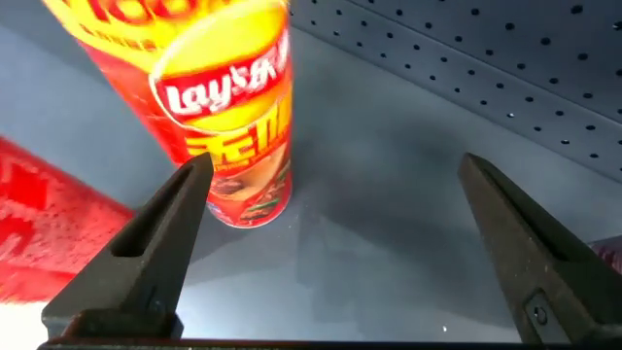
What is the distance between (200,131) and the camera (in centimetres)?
11.2

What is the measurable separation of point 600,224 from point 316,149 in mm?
244

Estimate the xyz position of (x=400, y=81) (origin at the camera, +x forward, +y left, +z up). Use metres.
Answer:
(0.308, -0.088, 0.091)

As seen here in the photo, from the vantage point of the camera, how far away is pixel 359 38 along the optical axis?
0.295 meters

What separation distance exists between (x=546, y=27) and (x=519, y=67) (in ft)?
0.120

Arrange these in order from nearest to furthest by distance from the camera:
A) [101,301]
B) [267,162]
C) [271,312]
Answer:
[101,301] < [267,162] < [271,312]

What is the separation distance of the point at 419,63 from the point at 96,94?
0.926 ft

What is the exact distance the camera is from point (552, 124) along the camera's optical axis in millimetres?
271

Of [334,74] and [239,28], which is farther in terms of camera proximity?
[334,74]

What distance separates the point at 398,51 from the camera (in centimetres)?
28.6

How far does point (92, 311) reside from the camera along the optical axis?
62 millimetres

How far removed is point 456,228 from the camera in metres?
0.249

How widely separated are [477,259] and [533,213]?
17.3cm

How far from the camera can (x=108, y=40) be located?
0.249 feet

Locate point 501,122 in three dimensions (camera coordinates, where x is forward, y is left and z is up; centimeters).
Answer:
(29.4, -17.8, 4.8)

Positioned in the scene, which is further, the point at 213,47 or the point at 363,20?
the point at 363,20

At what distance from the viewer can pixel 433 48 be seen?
0.267 metres

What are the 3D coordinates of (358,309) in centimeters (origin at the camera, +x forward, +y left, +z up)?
(21.6, -3.2, -9.1)

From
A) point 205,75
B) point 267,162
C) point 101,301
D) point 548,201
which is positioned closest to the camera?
point 101,301

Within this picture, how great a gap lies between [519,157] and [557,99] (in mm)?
56

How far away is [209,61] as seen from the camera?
3.37 inches

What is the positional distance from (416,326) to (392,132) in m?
0.154

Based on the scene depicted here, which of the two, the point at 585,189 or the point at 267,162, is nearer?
the point at 267,162
